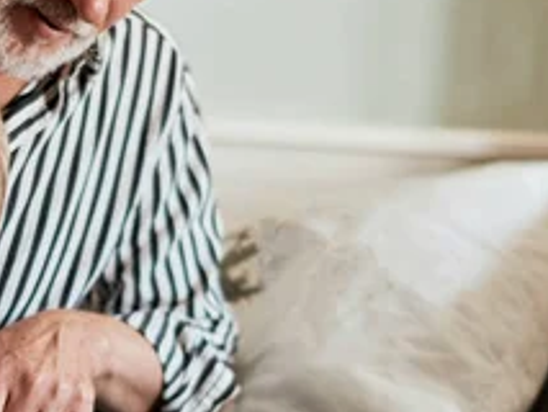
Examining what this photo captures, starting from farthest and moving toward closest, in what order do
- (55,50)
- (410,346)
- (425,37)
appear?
(425,37), (410,346), (55,50)

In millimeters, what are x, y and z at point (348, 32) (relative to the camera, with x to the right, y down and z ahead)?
(90, -213, 2291)

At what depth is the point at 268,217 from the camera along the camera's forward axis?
2.20m

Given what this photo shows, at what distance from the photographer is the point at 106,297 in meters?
1.81

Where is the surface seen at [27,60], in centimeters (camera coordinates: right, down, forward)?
(-21, -12, 154)

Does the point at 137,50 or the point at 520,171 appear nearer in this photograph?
the point at 137,50

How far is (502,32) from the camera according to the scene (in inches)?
90.7

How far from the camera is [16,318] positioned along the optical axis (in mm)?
1698

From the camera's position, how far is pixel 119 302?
5.90ft

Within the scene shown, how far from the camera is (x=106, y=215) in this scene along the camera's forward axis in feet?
5.81

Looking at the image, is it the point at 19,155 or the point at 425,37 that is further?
the point at 425,37

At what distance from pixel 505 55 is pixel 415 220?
0.36 metres

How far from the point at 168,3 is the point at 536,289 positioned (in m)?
0.60

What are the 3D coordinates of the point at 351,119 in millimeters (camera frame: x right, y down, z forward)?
(95, -107, 2319)

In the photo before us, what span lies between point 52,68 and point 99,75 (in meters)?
0.16

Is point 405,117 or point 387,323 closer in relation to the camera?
point 387,323

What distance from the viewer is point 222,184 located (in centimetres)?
231

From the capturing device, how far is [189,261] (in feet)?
5.98

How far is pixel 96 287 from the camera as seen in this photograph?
71.4 inches

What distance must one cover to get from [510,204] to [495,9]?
1.06 ft

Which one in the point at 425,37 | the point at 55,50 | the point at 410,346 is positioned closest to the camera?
the point at 55,50

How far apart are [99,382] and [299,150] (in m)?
0.70

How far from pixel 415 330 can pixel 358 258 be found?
0.14m
